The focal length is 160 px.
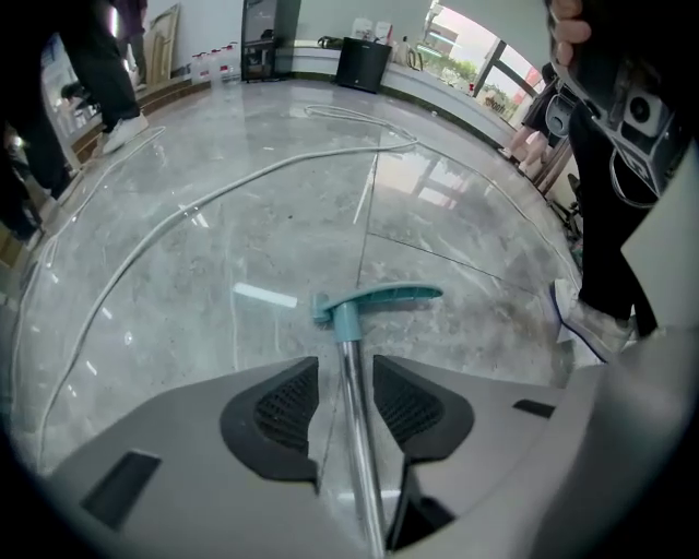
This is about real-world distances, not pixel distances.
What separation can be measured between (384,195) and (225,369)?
0.286 meters

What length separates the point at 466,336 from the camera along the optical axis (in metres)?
0.162

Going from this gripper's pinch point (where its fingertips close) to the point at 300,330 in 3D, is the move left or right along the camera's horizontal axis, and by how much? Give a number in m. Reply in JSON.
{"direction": "left", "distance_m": 0.049}

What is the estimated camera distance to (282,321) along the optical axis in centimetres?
13.3

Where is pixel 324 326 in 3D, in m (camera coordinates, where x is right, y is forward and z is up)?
(-0.021, 0.138, -0.043)

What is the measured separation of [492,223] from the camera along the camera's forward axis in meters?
0.295

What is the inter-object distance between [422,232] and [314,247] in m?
0.150

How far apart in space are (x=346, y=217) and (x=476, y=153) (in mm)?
1083

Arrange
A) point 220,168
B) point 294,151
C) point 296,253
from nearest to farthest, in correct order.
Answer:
point 296,253, point 220,168, point 294,151

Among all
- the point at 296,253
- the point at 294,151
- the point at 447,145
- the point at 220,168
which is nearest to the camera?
the point at 296,253

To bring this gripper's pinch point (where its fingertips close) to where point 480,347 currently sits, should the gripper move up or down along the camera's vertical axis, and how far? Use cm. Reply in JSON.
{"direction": "down", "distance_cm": 3.2}

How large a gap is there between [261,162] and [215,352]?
284 millimetres

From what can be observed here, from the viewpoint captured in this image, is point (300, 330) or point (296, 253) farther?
point (296, 253)

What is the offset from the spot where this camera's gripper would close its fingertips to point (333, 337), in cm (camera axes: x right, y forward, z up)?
(-2.1, 2.6, 0.1)

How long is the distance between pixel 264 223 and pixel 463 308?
0.841 feet

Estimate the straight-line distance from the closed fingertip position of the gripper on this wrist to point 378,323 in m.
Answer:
0.045

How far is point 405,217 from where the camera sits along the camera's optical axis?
0.222 metres

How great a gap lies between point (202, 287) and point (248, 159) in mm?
236

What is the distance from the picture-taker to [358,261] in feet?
0.569

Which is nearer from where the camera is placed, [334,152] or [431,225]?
[431,225]

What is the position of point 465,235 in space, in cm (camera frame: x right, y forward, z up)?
(19.8, 24.2, 7.1)

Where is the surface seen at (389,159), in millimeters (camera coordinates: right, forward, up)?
(86, 306, 251)

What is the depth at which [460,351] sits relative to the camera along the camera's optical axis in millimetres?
153

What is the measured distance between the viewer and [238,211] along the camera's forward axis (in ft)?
0.566

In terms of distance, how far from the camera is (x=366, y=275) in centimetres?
16.7

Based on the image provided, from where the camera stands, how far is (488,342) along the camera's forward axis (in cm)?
16.5
